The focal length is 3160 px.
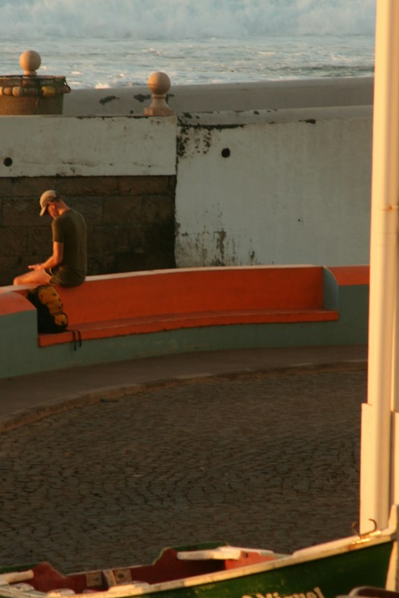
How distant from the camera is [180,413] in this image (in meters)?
27.6

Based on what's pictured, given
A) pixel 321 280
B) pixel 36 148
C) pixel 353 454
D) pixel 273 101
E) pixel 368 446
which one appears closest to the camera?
pixel 368 446

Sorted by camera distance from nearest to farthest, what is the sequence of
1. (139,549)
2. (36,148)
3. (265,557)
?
1. (265,557)
2. (139,549)
3. (36,148)

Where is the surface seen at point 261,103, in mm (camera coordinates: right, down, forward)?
(1231, -3899, 63019)

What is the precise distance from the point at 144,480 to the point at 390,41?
7923 mm

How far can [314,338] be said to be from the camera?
3558cm

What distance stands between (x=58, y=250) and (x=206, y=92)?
29301mm

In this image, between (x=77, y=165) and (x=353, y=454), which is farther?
(x=77, y=165)

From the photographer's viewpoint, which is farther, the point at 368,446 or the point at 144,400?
the point at 144,400

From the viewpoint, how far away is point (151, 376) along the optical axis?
102 feet

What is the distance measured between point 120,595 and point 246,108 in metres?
50.5

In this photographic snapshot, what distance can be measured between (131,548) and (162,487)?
3.32 m

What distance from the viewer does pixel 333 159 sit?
163 feet

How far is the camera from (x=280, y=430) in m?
26.2

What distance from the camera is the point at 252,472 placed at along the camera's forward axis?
2288 cm

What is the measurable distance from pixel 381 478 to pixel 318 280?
21.1m

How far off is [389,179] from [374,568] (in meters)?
4.39

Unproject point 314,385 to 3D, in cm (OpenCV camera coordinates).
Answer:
(112, 85, 3080)

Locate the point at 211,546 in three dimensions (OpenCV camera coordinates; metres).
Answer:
(0.05, 1.08, 13.81)

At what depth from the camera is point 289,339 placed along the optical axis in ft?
116

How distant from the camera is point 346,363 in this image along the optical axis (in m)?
33.0

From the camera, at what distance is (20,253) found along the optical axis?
48.1 m

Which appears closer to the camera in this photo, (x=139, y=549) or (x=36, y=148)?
(x=139, y=549)
